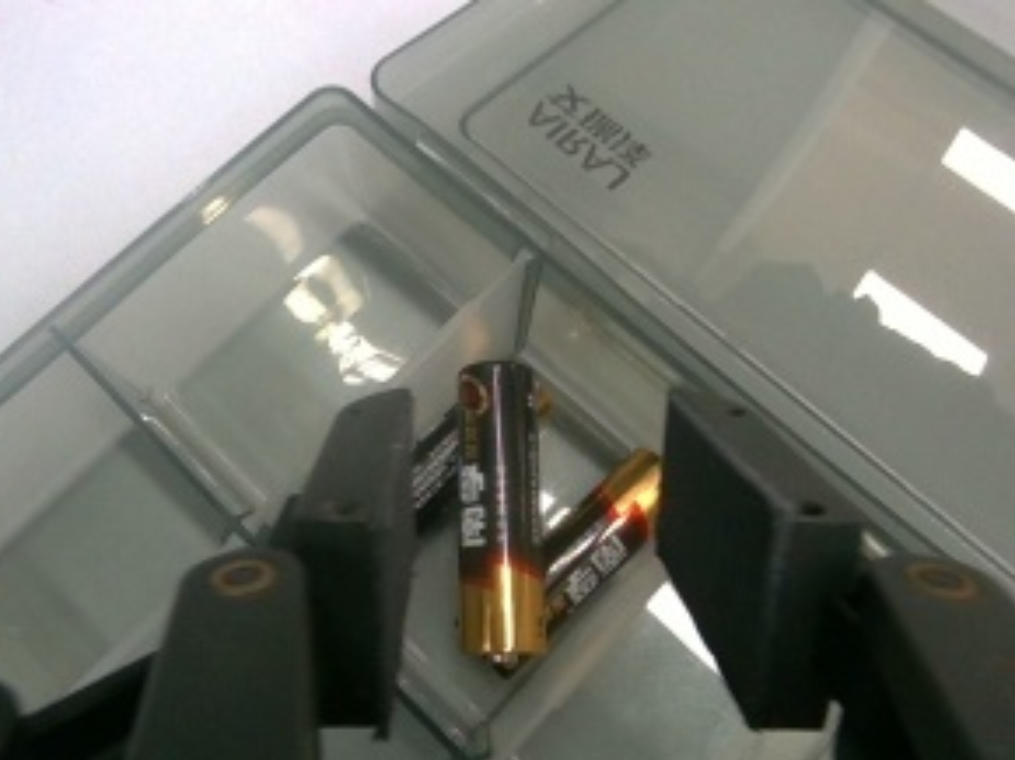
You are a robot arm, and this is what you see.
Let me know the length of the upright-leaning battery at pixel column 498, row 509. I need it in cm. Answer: 5.4
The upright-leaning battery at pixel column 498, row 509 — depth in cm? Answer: 13.2
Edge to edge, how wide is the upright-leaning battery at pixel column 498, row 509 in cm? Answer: 1.3
